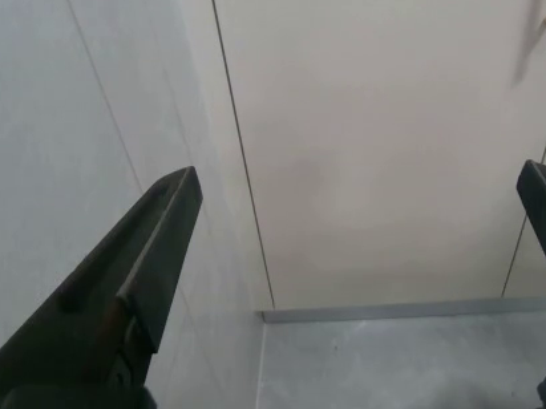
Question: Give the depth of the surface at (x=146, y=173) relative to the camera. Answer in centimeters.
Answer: The depth is 34.0 cm.

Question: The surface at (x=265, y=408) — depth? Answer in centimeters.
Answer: Looks like 75.1 cm.

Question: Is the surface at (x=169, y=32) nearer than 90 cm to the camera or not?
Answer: yes

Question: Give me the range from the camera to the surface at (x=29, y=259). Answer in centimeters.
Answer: 21.5 cm.

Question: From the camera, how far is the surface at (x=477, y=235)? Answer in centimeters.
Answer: The camera is 63.6 cm from the surface at (x=477, y=235).

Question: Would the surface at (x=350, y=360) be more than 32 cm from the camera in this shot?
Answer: yes

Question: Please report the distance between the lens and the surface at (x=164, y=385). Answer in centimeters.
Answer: Roughly 37.1 cm.

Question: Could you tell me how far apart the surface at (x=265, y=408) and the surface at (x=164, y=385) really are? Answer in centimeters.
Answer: It's about 43.6 cm.

